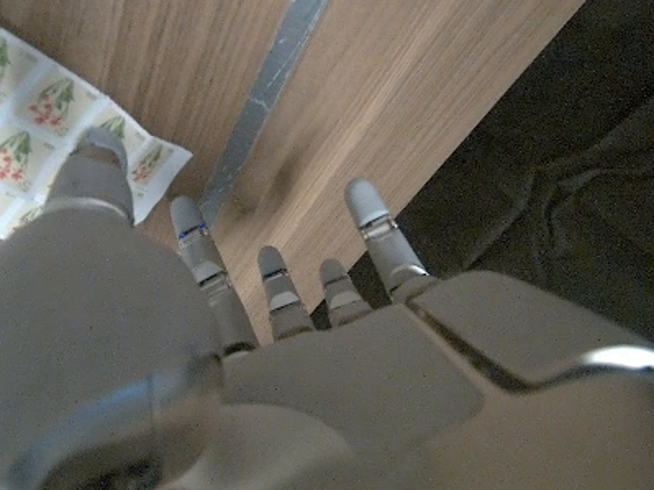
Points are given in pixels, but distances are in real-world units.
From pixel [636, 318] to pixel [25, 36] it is 42.8cm.
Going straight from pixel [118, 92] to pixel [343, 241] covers 28.2cm.
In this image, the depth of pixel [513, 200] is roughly 39.0cm.
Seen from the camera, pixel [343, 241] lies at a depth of 38.5cm.
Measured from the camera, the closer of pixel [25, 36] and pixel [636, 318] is pixel [25, 36].
